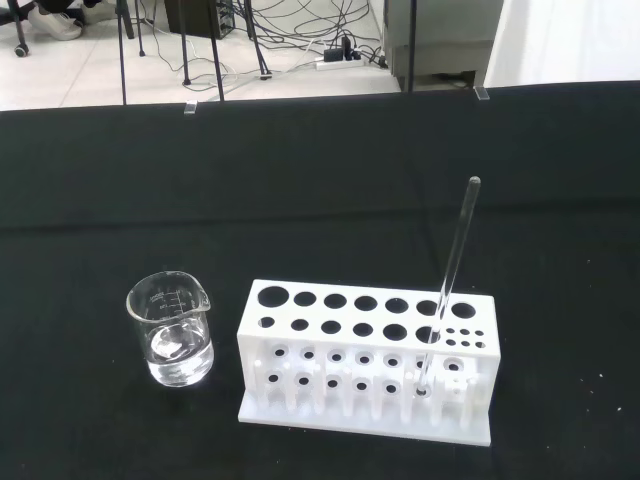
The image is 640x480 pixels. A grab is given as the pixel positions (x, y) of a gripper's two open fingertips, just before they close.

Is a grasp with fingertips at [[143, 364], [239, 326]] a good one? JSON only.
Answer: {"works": false, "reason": "slips"}

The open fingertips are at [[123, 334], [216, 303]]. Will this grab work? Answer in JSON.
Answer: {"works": true}

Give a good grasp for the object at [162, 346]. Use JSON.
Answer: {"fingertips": [[122, 332], [218, 304]]}

